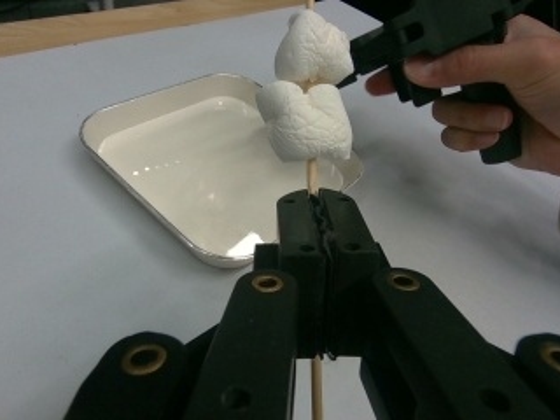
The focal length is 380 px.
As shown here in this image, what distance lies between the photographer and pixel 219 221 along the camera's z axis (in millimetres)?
232

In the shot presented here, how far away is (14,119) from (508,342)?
345mm

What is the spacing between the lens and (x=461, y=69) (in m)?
0.203

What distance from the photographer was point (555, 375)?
5.3 centimetres

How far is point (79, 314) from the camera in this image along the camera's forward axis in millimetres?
178

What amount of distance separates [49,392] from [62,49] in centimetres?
28.7

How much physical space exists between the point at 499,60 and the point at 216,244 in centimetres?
18.1

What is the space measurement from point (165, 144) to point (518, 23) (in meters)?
0.231

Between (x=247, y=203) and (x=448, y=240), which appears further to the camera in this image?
(x=448, y=240)

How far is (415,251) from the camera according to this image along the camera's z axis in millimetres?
255

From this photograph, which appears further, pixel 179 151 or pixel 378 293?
pixel 179 151

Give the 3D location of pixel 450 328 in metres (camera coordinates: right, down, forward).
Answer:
(0.027, 0.019, 0.061)

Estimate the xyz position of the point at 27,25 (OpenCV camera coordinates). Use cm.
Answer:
(-25.1, -18.3, 37.2)

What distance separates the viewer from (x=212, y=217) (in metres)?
0.233

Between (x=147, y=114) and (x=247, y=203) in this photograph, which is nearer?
(x=247, y=203)

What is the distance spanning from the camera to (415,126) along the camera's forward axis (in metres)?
0.366

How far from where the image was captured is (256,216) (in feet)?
0.794

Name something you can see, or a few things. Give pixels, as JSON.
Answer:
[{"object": "skewer", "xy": [310, 179]}]
